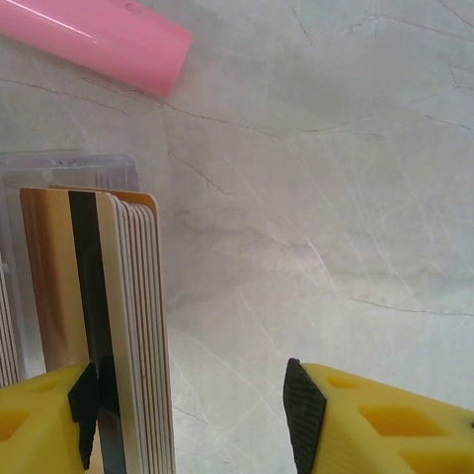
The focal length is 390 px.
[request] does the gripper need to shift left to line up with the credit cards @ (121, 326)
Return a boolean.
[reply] True
